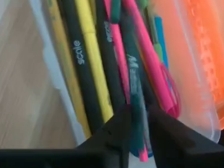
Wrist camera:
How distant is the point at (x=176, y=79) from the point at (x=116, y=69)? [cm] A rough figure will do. ~8 cm
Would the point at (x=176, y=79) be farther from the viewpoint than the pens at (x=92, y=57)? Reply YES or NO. YES
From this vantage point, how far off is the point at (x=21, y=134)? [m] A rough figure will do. ~0.13 m
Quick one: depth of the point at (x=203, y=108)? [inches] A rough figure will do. ~7 in
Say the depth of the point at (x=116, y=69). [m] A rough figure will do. ~0.14 m
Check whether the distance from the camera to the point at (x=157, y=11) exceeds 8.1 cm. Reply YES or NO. YES
